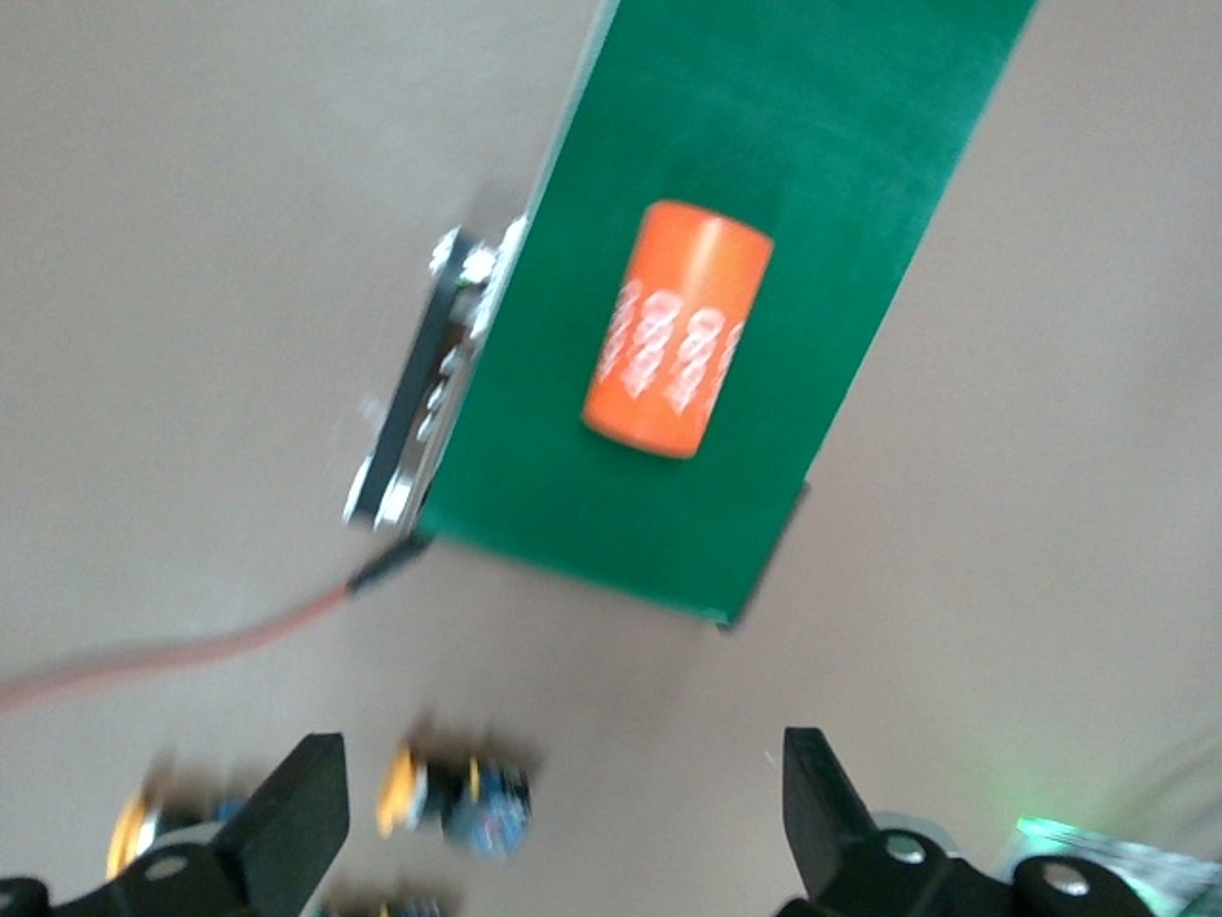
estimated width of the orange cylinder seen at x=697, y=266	5cm
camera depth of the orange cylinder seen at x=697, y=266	25cm
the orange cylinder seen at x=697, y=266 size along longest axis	9cm
